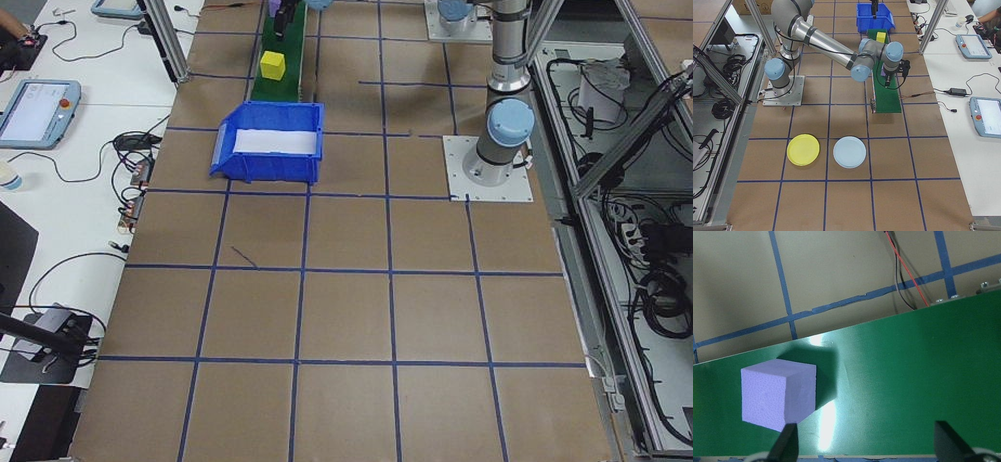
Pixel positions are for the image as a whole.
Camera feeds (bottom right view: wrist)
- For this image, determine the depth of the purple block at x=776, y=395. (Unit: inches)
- Depth: 9.1 inches.
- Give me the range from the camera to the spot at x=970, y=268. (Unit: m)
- Somewhere near 0.264 metres.
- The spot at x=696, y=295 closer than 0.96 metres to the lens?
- yes
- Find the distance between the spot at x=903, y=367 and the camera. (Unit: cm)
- It's about 23.4 centimetres away.
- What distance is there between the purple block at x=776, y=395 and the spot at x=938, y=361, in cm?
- Looks like 16.8 centimetres.
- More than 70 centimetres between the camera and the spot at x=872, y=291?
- no
